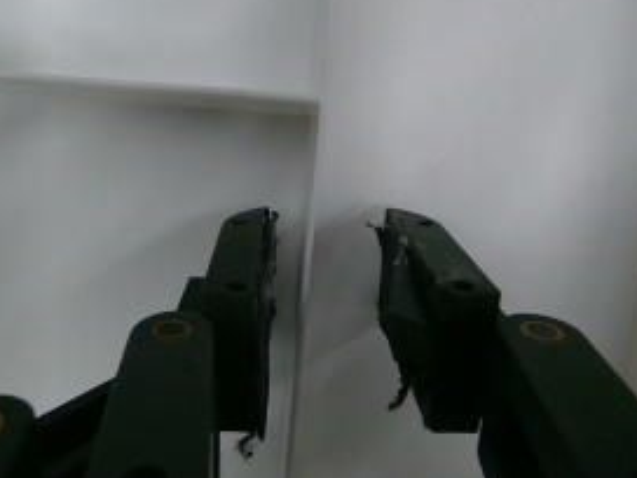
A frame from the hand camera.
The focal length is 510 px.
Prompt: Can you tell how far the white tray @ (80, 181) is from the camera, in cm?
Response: I'd estimate 11.1 cm.

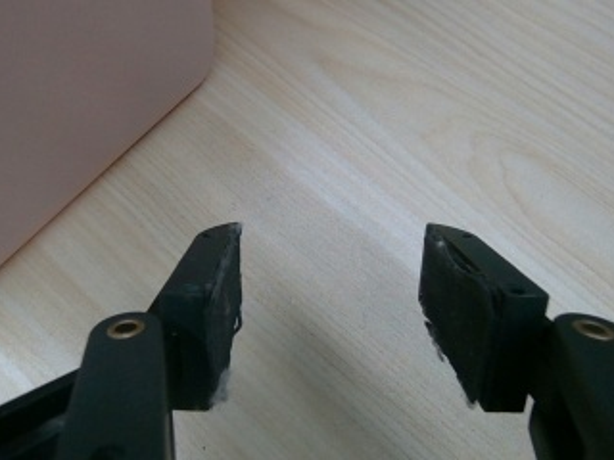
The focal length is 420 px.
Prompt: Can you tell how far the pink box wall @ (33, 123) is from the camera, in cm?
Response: I'd estimate 11.3 cm.

